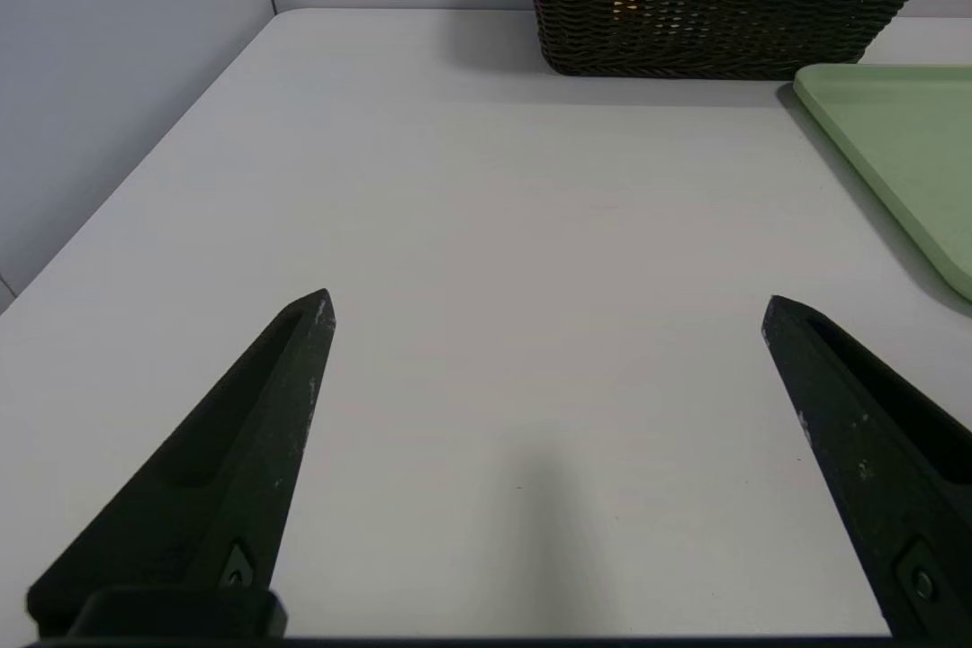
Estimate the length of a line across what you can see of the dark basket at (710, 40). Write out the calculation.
Actual size: about 23.8 cm
Opposite edges: (539, 40), (872, 40)
Size in pixels = 872 - 539 = 333 px
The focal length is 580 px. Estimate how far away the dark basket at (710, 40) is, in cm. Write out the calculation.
Distance from the camera = focal length * actual size / size in pixels = 580 * 23.8 / 333 = 41.5 cm
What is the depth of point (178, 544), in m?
0.065
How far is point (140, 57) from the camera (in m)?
0.366
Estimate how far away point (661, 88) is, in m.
0.424
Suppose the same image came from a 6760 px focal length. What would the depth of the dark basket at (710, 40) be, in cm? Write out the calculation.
Distance from the camera = focal length * actual size / size in pixels = 6760 * 23.8 / 333 = 483.1 cm
